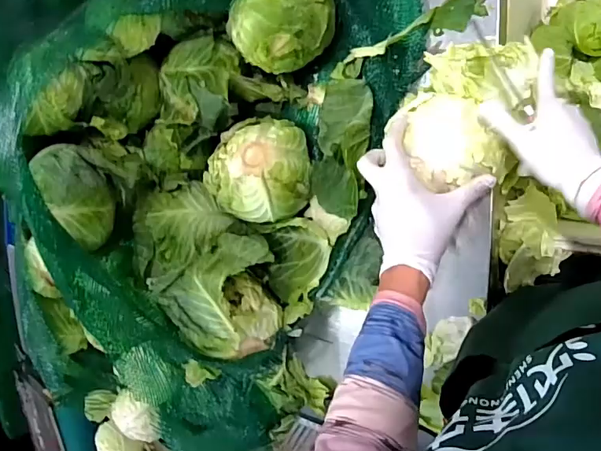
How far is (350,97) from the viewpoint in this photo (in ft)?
1.899

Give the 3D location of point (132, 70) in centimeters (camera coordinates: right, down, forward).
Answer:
(-25.4, -20.3, 64.1)

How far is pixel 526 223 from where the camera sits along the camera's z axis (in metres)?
0.596

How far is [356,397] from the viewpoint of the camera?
38.8 cm

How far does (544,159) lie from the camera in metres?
0.365

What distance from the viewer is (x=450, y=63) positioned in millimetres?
499

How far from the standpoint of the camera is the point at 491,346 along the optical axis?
1.395ft

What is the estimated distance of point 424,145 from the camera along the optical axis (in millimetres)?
460

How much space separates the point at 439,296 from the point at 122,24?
543 millimetres

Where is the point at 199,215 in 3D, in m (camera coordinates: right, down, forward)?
(-0.142, -0.011, 0.660)

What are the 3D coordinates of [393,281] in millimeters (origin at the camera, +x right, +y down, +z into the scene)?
(83, 51, 433)

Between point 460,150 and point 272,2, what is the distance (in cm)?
30.1

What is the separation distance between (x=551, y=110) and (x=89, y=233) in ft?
1.805

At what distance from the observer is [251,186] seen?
23.47 inches

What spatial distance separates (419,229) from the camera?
43.5cm
